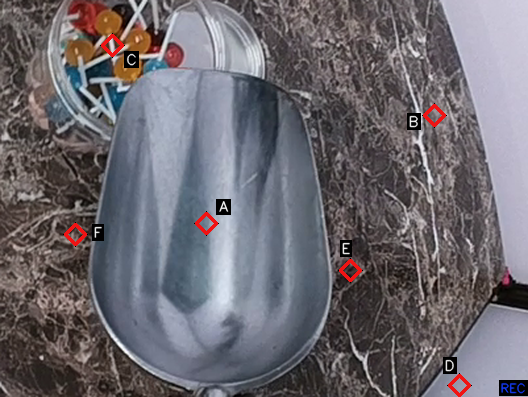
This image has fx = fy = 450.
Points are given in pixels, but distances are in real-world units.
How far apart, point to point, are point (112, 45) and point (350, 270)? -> I'd say 28.5 cm.
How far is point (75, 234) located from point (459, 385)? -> Around 55.4 cm, point to point.
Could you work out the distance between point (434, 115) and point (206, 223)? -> Around 41.8 cm, point to point.
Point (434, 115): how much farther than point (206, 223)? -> By about 34.7 cm.
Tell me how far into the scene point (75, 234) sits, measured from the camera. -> Around 25.7 cm.
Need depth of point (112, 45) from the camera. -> 21.6 cm or so.
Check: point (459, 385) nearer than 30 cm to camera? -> no
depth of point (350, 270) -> 40.4 cm or so.
